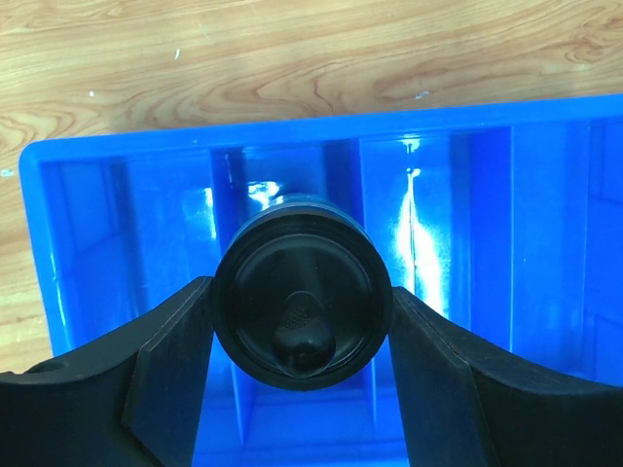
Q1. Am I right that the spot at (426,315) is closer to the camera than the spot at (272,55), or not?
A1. yep

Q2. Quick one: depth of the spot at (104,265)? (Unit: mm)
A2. about 262 millimetres

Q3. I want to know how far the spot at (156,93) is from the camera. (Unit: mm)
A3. about 281 millimetres

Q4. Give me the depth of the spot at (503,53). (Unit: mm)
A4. about 281 millimetres

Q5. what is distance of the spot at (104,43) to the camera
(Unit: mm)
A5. about 275 millimetres

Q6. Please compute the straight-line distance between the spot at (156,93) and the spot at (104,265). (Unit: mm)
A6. about 119 millimetres

